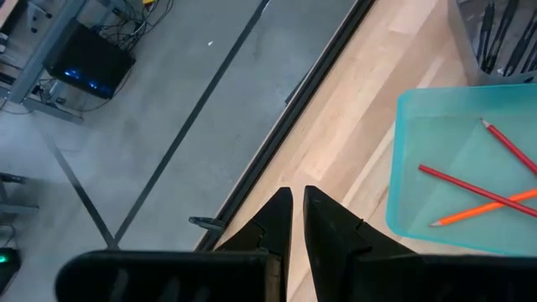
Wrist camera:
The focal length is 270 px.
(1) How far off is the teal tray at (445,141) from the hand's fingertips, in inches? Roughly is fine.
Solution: 14
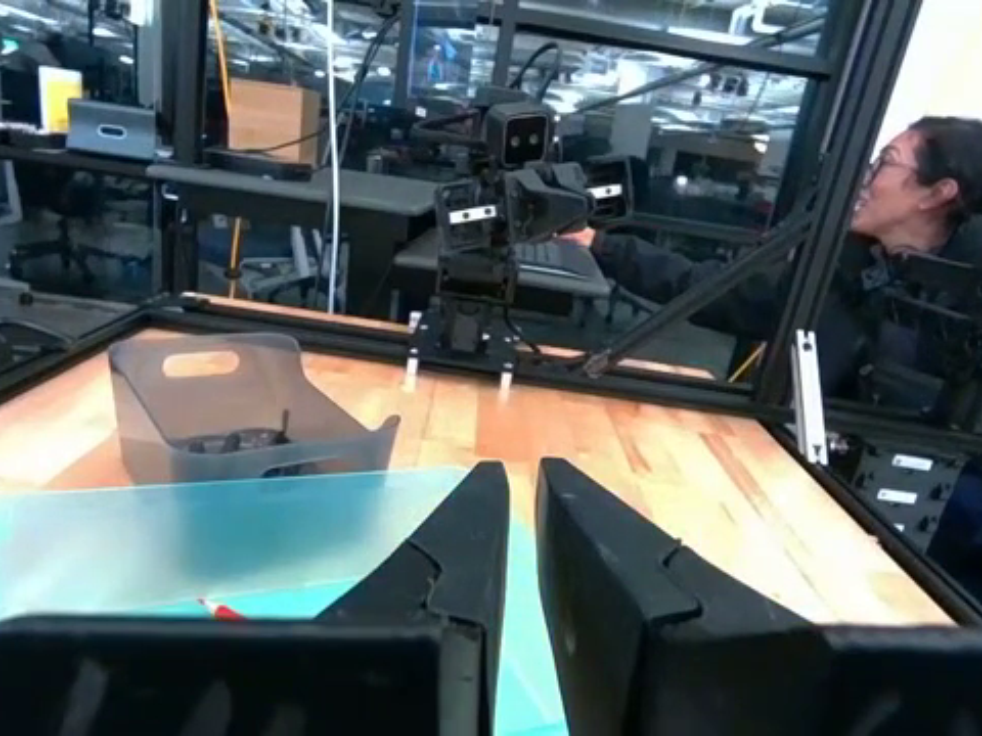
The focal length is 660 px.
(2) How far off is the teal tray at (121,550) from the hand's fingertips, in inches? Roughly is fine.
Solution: 11
